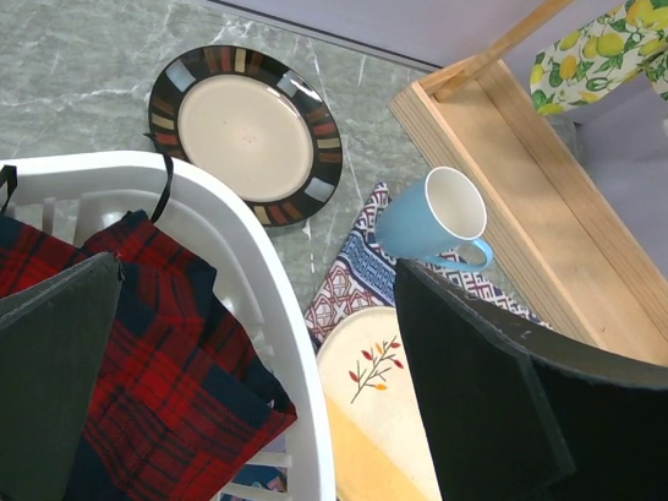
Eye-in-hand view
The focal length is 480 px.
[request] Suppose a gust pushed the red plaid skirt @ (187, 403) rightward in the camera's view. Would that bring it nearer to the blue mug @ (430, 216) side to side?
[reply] Yes.
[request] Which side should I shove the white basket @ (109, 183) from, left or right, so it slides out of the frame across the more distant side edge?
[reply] Left.
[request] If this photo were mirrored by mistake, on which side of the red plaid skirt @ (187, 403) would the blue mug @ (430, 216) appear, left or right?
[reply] Left.
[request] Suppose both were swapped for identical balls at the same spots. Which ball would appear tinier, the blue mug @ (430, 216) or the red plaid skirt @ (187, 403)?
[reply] The blue mug.
